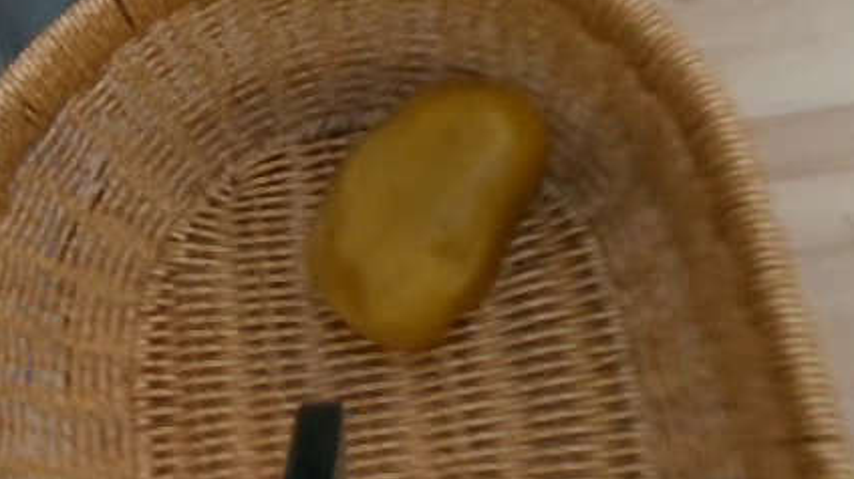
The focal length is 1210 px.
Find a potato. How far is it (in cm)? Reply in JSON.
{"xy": [428, 212], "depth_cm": 37.0}
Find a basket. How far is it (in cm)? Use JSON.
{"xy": [3, 174], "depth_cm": 40.6}
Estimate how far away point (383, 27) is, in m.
0.434
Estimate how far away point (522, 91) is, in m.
0.427
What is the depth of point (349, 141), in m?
0.439
